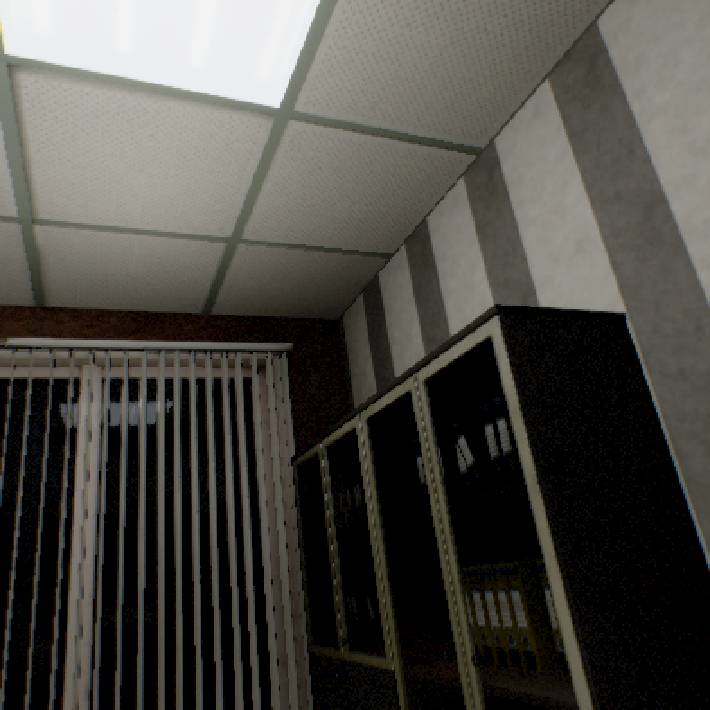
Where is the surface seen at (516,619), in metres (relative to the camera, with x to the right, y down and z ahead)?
(0.54, 0.88, 1.96)

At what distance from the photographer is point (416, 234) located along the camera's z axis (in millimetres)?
3331

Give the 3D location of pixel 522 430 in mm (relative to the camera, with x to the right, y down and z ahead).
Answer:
(473, 208, 1624)

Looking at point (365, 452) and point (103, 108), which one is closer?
point (103, 108)

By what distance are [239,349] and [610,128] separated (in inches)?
104

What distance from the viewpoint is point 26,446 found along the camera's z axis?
321 cm

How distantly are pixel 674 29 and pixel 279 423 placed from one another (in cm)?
304

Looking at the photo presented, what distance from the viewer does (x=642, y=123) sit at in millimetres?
1896

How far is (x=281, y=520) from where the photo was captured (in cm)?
360

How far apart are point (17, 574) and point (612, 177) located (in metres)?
3.57

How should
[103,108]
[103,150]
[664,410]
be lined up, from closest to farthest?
[664,410], [103,108], [103,150]

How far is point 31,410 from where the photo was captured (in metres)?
3.59

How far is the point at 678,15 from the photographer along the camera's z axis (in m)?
1.77

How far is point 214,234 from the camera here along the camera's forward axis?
122 inches

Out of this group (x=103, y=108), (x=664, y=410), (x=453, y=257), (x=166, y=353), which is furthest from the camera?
(x=166, y=353)

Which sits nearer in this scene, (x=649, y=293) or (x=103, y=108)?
(x=649, y=293)

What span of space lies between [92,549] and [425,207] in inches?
106

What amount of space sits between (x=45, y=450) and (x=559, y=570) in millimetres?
2845

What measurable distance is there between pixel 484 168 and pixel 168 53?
4.88 ft

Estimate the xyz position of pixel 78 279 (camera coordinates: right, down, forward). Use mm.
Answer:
(-1602, -448, 3357)

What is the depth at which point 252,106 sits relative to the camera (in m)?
2.28

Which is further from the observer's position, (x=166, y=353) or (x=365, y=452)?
(x=166, y=353)

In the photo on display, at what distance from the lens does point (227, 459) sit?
3633 millimetres
